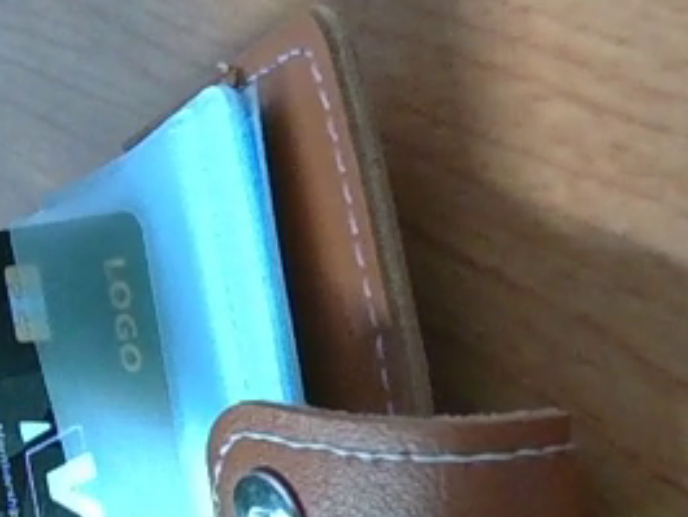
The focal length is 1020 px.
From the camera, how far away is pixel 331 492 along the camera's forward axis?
0.088 meters

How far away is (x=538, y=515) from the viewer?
0.078 m

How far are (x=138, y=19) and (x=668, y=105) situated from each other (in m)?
0.096

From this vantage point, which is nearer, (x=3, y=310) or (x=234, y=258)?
(x=234, y=258)

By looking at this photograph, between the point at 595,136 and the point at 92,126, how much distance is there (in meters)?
0.107

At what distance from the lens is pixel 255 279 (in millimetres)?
104

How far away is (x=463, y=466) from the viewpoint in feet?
0.262

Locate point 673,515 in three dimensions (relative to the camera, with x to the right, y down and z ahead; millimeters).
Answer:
(29, 22, 85)

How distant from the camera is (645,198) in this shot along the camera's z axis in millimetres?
84

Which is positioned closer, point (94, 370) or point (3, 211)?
point (94, 370)

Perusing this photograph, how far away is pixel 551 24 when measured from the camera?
91 millimetres

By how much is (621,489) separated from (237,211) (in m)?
0.046

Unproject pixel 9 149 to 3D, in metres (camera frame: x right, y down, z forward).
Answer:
(-0.064, -0.020, 0.208)

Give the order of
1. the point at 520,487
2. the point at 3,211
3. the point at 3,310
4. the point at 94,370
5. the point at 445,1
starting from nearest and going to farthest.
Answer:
the point at 520,487, the point at 445,1, the point at 94,370, the point at 3,310, the point at 3,211

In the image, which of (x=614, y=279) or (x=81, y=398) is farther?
(x=81, y=398)

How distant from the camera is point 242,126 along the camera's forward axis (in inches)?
4.09

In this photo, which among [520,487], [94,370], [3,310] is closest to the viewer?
[520,487]

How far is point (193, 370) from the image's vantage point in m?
0.119

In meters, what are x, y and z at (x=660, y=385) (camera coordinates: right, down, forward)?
(0.027, 0.011, 0.085)

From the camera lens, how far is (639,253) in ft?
0.280

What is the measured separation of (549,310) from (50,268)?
81mm

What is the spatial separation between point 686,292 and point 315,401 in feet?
0.132

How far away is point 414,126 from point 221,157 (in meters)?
0.020
